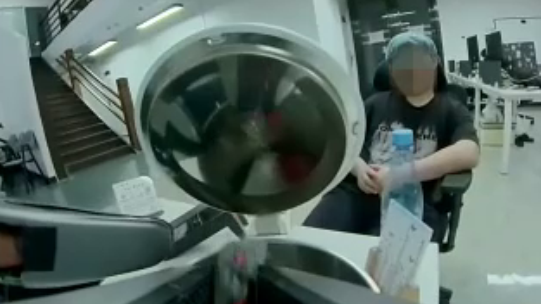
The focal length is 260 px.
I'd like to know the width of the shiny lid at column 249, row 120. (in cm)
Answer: About 11.1 cm.
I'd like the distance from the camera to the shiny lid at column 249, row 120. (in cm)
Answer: The shiny lid at column 249, row 120 sits about 13.3 cm away.
